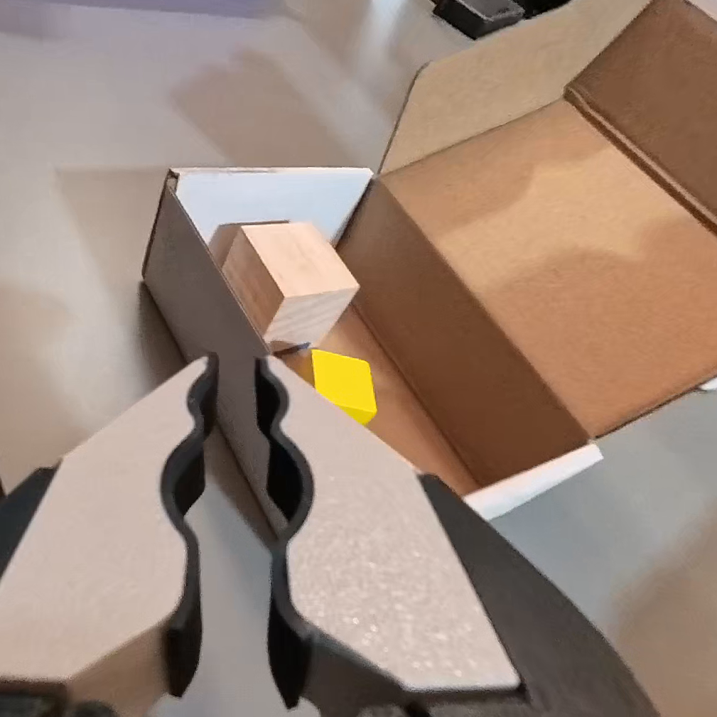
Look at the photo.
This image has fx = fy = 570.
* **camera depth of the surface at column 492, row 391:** 249 millimetres
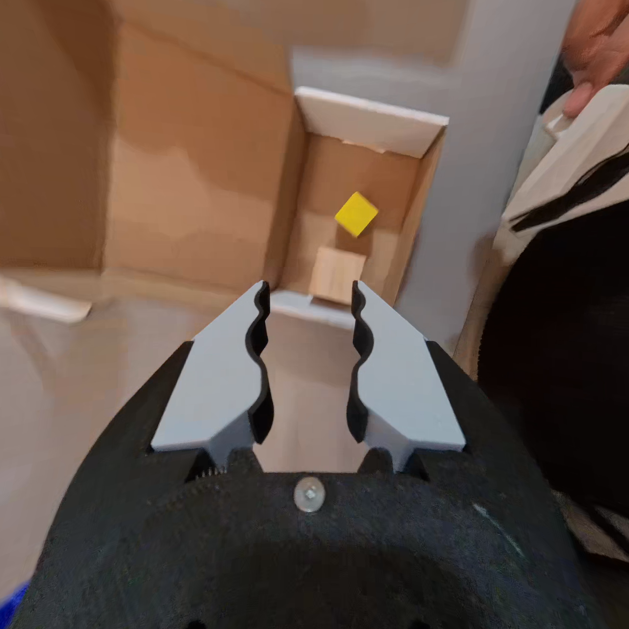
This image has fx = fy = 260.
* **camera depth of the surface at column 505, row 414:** 304 millimetres
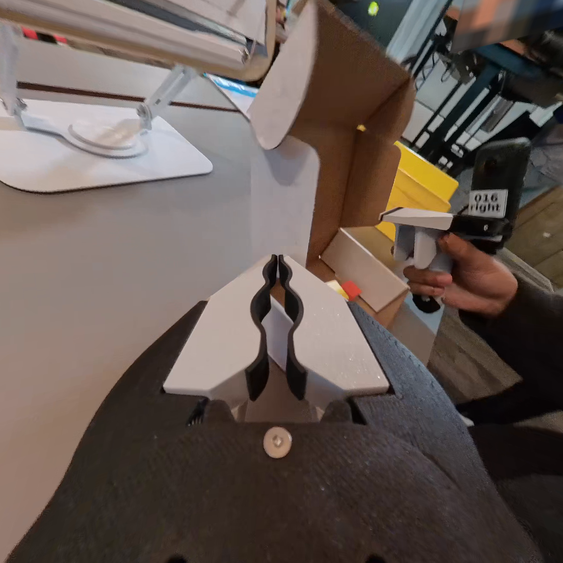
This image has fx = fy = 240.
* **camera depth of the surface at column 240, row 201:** 331 millimetres
